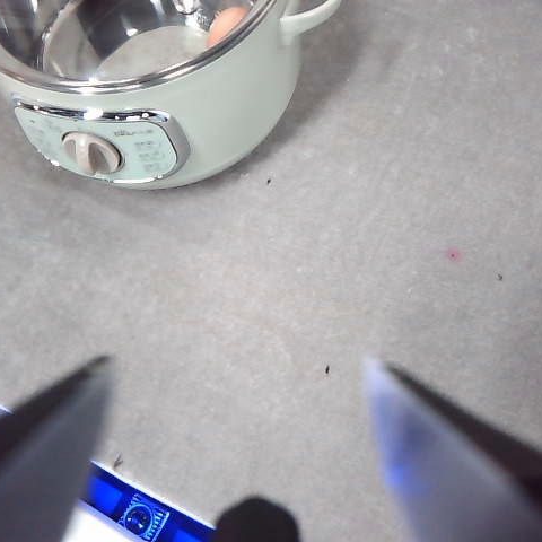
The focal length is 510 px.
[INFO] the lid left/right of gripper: left
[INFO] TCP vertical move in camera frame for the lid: up
